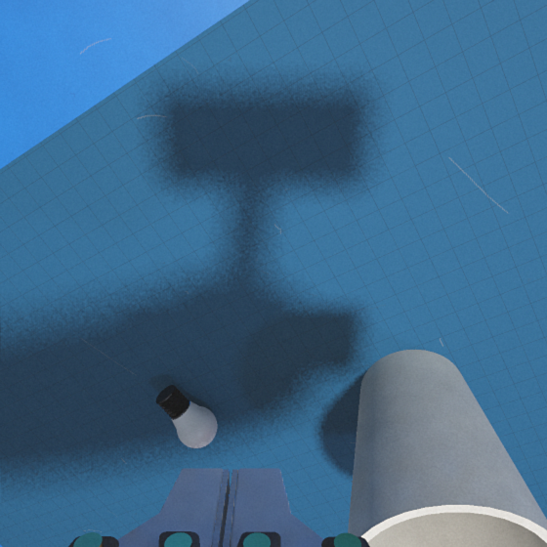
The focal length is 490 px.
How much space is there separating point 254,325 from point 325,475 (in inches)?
3.97

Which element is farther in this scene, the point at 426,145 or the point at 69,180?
the point at 69,180

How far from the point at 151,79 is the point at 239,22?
0.125ft

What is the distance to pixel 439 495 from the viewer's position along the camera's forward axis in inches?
5.68

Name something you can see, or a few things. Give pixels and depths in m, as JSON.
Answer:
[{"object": "bulb", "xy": [188, 418], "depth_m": 0.236}, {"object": "cup", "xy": [434, 463], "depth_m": 0.156}]

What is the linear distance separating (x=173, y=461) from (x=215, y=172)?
16.8 cm

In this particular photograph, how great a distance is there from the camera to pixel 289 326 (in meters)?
0.224

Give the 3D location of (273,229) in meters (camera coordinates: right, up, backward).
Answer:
(0.000, 0.018, -0.203)

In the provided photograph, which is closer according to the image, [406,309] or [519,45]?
[519,45]

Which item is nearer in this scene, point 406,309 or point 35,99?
point 35,99

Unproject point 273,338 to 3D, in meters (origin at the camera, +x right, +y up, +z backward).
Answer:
(0.000, -0.030, -0.228)

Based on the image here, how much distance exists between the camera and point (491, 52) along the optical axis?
166 millimetres

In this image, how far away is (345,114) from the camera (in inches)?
7.08

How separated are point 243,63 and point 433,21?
0.215 feet

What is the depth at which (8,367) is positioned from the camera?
0.253m

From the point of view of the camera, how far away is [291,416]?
0.249 m

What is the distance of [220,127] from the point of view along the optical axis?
0.187 meters

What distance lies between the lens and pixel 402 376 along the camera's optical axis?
0.674ft
